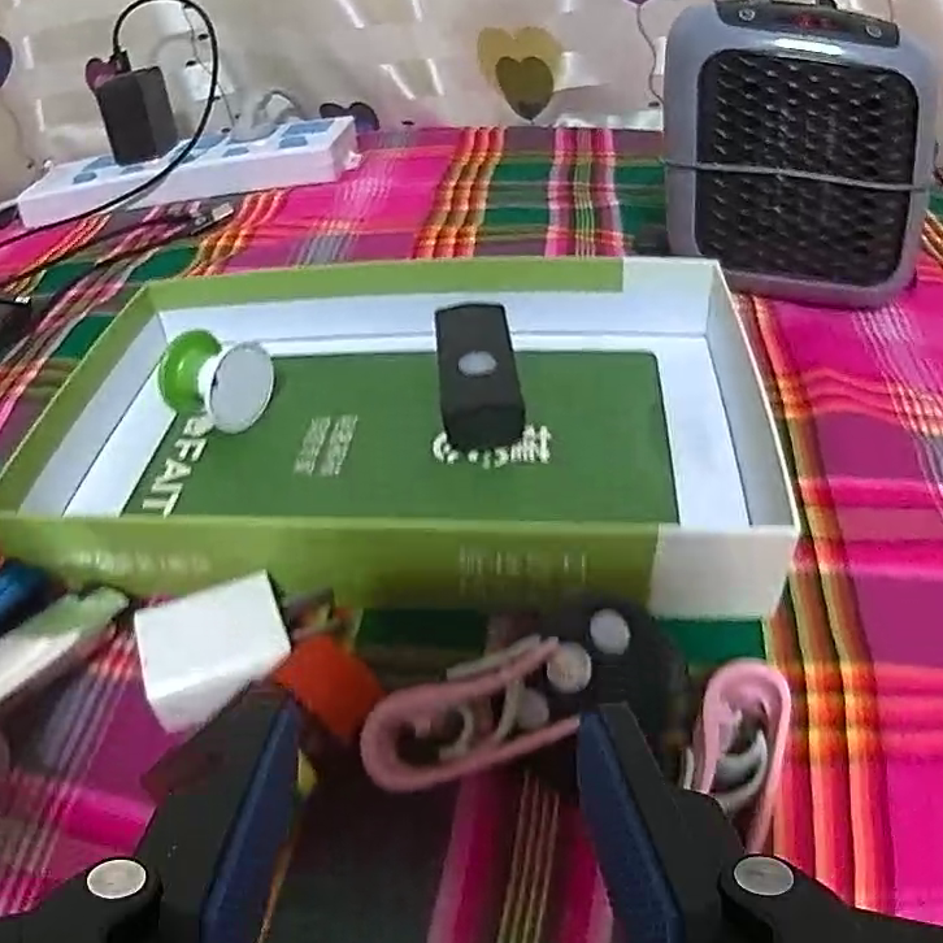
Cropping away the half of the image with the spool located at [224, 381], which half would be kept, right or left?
right

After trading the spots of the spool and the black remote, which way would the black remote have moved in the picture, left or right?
left

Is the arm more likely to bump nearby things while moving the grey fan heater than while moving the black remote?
yes

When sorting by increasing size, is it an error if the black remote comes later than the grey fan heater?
yes

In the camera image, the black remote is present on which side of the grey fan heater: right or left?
left

